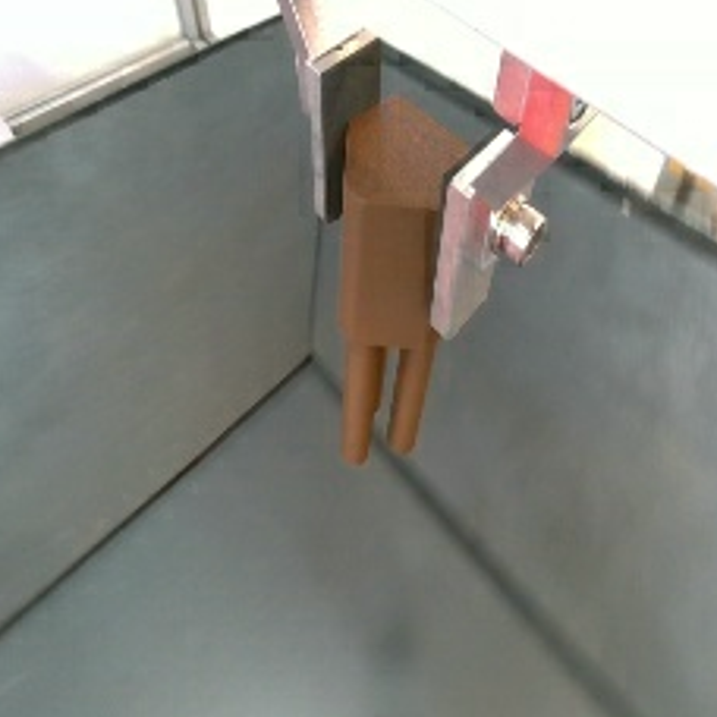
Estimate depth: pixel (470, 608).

339 millimetres

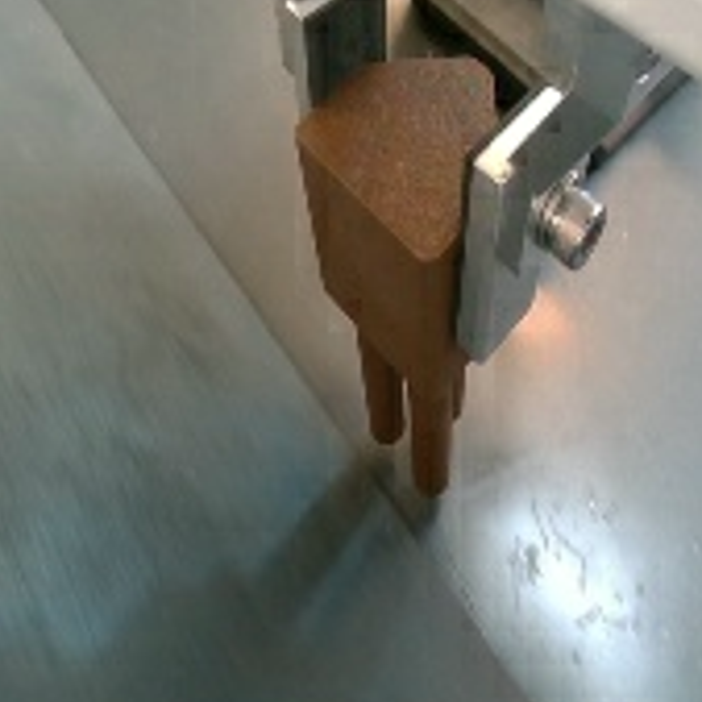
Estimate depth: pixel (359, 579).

171 millimetres

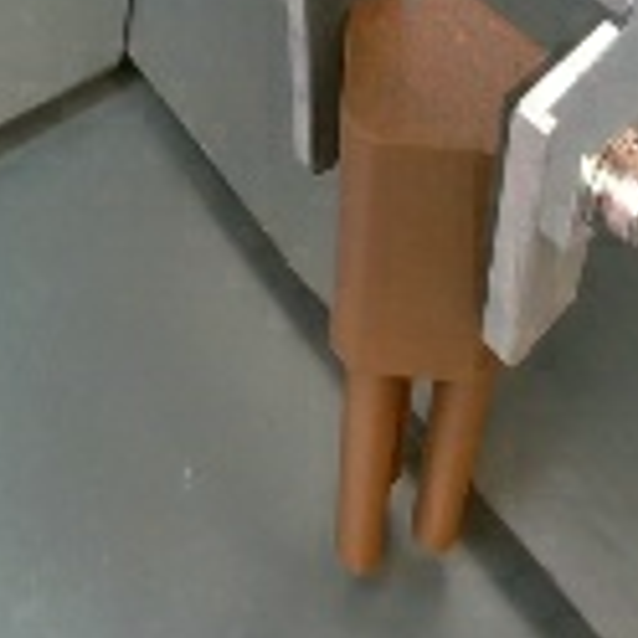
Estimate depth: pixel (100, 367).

247 millimetres

